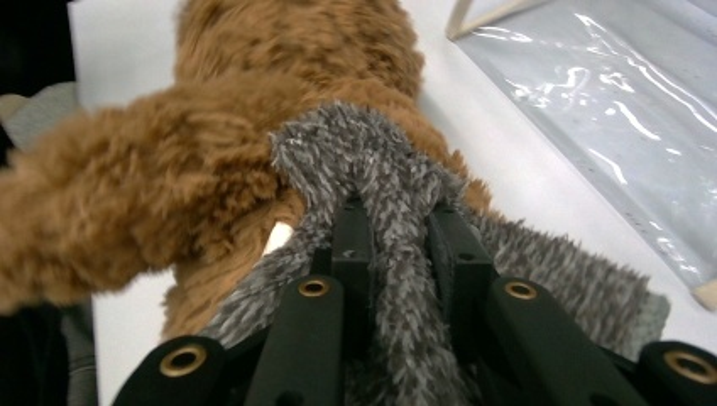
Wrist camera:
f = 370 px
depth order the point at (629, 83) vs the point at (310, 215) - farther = point at (629, 83)
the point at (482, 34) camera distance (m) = 0.298
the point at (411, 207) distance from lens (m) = 0.098
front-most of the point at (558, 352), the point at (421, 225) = point at (558, 352)
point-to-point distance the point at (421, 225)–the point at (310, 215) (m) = 0.031
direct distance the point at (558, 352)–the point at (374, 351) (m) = 0.033
